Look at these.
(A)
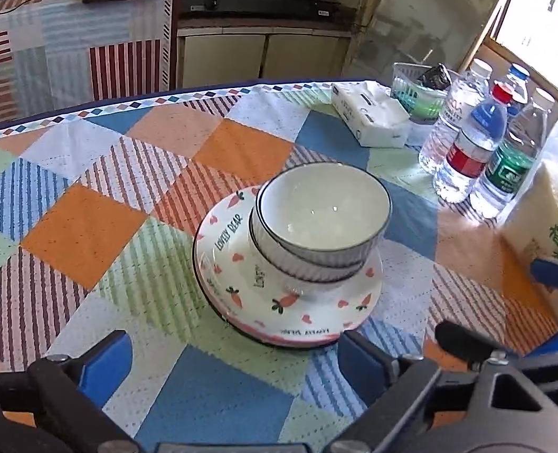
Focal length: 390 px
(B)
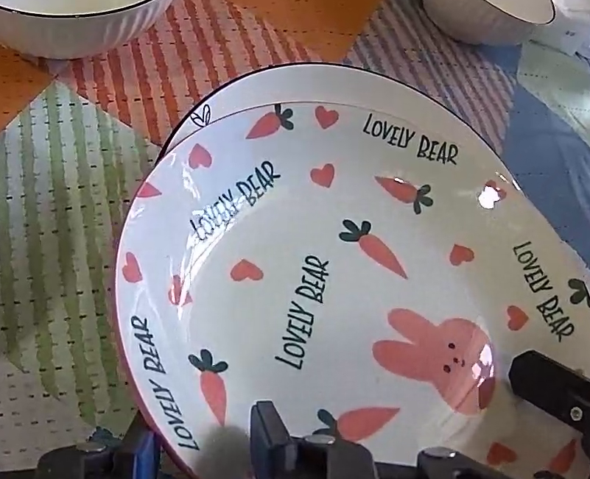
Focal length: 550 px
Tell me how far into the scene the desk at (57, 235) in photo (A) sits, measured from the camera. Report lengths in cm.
41.8
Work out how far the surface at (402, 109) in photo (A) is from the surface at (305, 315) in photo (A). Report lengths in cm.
42.7
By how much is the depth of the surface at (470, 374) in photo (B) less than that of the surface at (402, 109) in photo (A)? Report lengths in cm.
43.0
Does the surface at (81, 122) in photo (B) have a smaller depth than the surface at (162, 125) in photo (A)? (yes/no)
Yes
